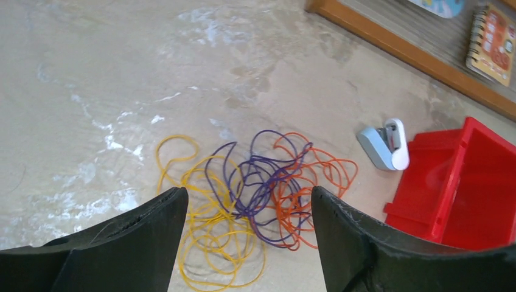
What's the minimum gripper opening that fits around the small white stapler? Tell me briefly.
4.9 cm or so.
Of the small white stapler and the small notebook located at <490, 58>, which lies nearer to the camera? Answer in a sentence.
It looks like the small white stapler is nearer.
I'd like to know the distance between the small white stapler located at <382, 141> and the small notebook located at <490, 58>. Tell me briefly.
Close to 22.1 cm.
